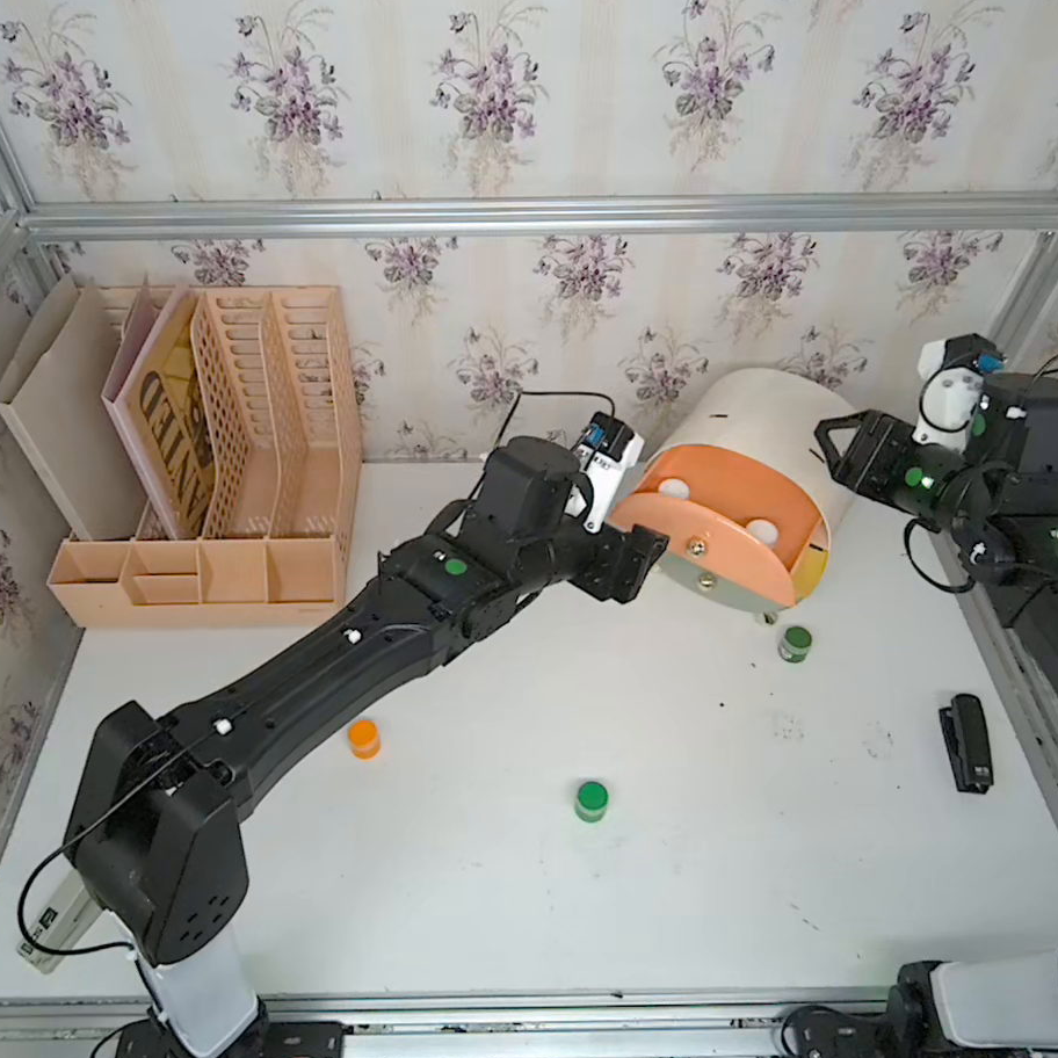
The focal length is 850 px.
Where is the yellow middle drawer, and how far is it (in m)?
(813, 565), 0.917 m
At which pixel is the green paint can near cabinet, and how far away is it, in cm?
(792, 649), 100.1 cm
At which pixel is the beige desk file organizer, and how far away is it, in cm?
(248, 442), 121.7 cm
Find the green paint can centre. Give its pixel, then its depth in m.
(593, 796), 0.876 m
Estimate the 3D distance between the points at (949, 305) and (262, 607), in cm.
94.4
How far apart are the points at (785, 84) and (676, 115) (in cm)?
11.6
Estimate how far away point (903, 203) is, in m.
0.972
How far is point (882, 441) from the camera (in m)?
0.668
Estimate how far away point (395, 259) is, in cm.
104.5
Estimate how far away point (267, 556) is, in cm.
101.3
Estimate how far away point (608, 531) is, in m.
0.695
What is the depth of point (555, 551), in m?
0.668
